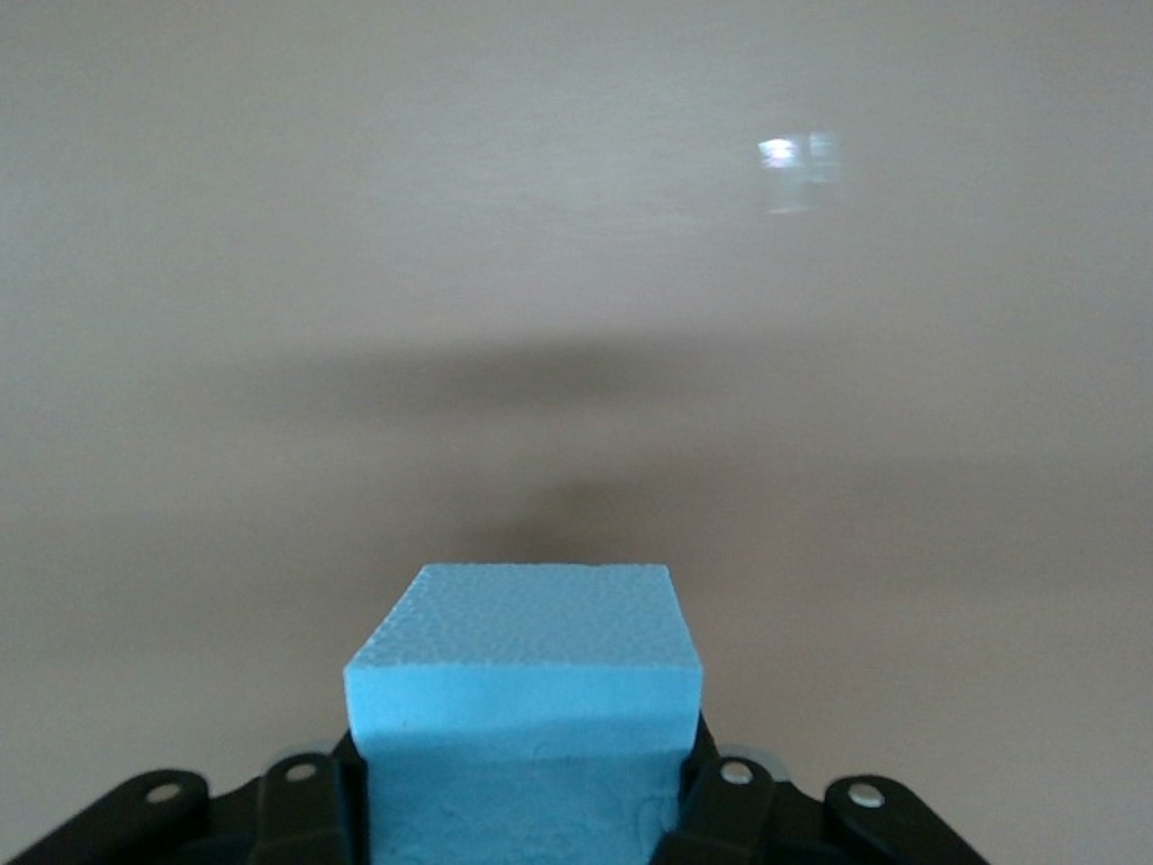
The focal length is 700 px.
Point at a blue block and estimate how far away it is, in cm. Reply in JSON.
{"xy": [523, 694], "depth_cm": 11.3}
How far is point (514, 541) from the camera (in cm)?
31.9
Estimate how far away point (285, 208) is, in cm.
27.9
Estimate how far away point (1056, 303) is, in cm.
29.3
